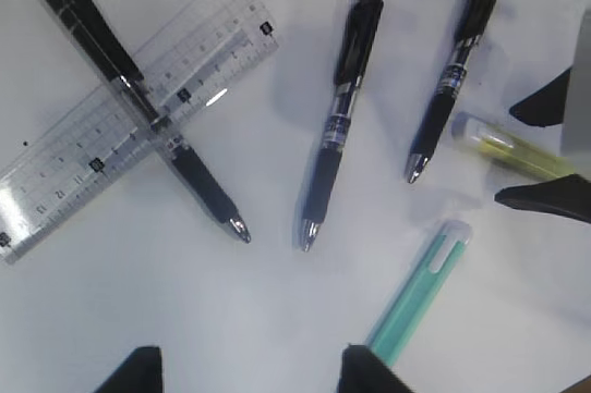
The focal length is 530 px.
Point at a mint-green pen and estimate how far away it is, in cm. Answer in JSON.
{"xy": [415, 294], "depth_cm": 30.0}
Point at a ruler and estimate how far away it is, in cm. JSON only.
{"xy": [123, 125], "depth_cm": 23.8}
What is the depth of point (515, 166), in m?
0.33
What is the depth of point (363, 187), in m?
0.29
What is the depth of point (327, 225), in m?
0.29
